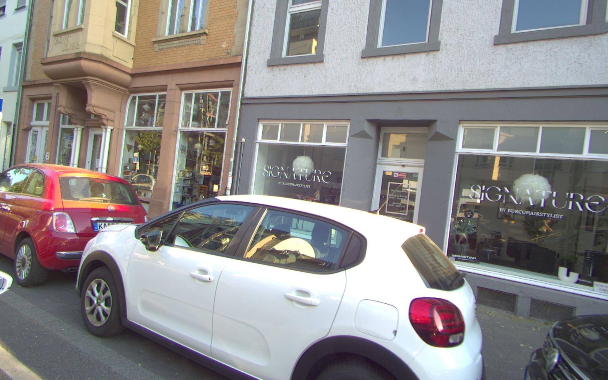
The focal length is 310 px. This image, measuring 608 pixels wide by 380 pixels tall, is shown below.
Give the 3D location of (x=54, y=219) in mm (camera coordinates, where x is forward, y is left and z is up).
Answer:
(3781, 3032, -249)

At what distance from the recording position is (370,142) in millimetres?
6340

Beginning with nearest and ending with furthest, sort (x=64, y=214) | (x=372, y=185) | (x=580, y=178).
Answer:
(x=64, y=214) < (x=372, y=185) < (x=580, y=178)

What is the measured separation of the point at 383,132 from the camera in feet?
22.0

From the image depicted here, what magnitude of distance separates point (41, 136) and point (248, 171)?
11088mm

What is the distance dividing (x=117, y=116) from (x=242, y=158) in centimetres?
525

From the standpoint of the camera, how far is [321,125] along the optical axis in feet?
23.2

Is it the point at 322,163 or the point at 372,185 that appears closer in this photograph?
the point at 372,185

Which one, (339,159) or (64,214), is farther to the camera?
(339,159)

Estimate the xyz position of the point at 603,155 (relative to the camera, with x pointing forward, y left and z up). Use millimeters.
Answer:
(4707, -4490, 627)

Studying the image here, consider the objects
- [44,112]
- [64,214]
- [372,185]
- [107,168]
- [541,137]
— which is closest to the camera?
[64,214]

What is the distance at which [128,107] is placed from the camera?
10.2 metres

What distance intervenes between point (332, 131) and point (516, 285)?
4.40 meters

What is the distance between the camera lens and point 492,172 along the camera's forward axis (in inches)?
387

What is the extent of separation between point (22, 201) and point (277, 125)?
4.79 meters

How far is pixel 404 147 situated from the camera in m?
6.48

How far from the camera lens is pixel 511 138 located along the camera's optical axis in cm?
525

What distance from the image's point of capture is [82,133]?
35.1 feet

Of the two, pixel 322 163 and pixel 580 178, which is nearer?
pixel 580 178

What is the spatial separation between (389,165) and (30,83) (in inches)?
583

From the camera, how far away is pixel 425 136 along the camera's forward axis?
634 cm

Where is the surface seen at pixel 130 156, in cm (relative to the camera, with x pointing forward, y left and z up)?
(1045, 585, 135)

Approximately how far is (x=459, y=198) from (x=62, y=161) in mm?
13888
